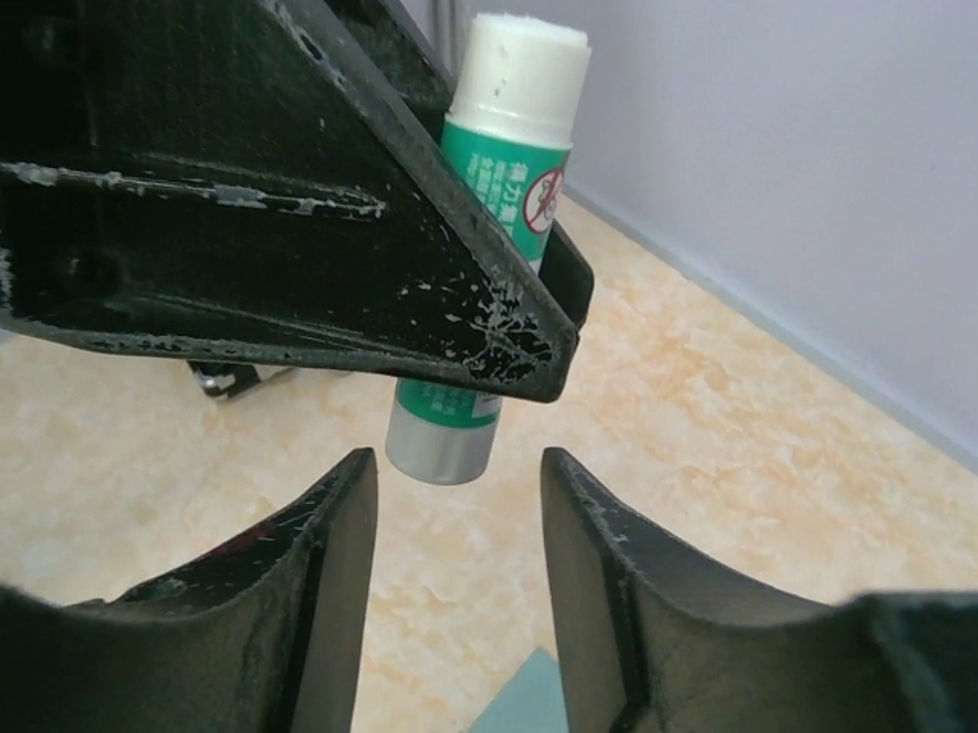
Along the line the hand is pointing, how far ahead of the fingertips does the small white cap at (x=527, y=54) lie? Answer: About 0.8 centimetres along the axis.
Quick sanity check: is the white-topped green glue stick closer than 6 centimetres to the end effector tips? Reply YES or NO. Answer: NO
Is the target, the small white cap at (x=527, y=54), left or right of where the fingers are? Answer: Right, I think.
